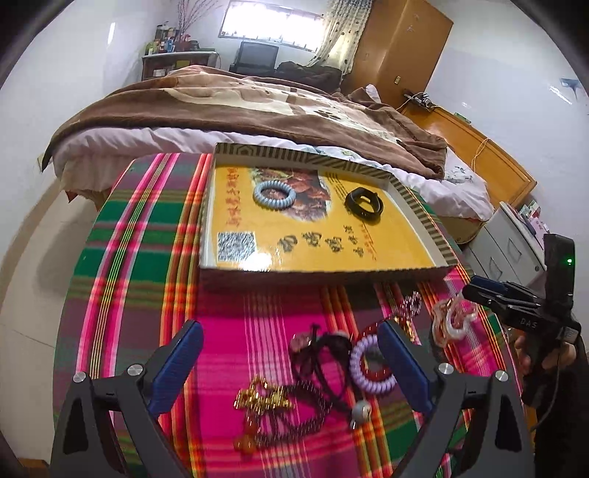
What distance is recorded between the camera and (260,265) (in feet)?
0.694

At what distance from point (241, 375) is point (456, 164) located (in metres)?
1.430

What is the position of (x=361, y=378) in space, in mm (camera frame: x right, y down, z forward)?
(55, 97, 157)

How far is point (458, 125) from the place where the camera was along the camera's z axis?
116.3 cm

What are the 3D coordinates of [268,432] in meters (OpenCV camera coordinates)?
(-0.016, 0.122, 0.123)

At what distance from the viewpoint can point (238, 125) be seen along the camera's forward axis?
52.3 cm

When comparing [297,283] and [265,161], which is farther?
[265,161]

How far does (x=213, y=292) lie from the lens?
18.4 cm

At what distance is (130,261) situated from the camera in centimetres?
17.5

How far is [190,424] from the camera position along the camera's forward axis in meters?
0.111

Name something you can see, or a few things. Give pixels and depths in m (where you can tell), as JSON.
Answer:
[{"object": "black band", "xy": [363, 201]}, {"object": "purple spiral ring", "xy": [372, 366]}, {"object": "brown blanket", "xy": [228, 103], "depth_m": 0.671}, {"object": "yellow printed box tray", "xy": [423, 217], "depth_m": 0.324}, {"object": "translucent white bangle", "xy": [455, 324]}, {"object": "pale blue spiral bracelet", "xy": [274, 194]}]

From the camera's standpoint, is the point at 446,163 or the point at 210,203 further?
the point at 446,163

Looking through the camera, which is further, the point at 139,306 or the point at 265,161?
the point at 265,161

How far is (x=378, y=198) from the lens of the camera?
0.329 metres

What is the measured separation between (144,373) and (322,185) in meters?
0.333

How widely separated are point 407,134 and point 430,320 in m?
1.427

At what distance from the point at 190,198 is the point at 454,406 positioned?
11.61 inches

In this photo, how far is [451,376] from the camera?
6.0 cm
